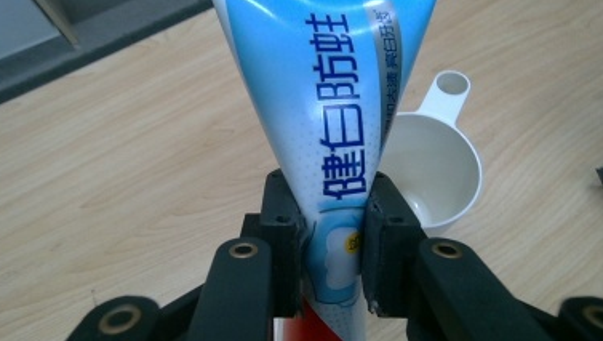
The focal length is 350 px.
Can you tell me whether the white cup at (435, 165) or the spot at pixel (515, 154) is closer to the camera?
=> white cup at (435, 165)
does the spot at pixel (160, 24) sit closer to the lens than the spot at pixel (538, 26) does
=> nope
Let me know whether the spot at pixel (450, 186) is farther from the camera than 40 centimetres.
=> nope
